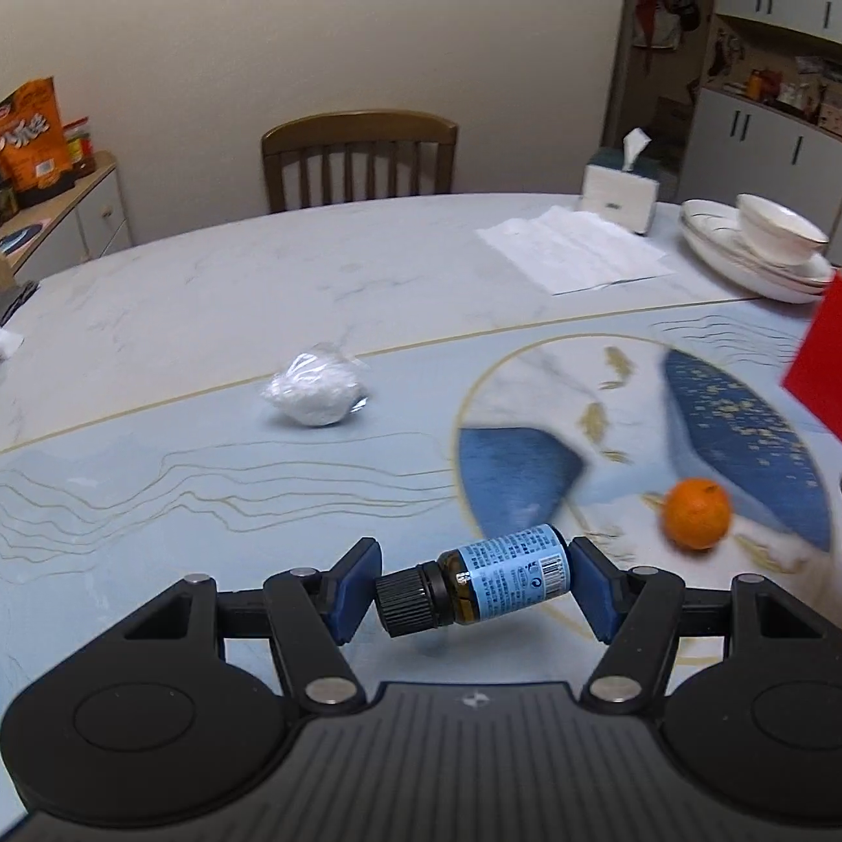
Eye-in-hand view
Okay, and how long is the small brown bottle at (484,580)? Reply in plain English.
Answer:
Looks like 57 millimeters.
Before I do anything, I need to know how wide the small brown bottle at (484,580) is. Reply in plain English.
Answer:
About 23 millimeters across.
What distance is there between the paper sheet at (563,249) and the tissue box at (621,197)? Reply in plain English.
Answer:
~132 millimeters
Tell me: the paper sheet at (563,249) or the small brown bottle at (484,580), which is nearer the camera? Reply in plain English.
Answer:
The nearer one is the small brown bottle.
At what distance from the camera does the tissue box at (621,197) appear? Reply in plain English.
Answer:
About 506 millimeters from the camera.
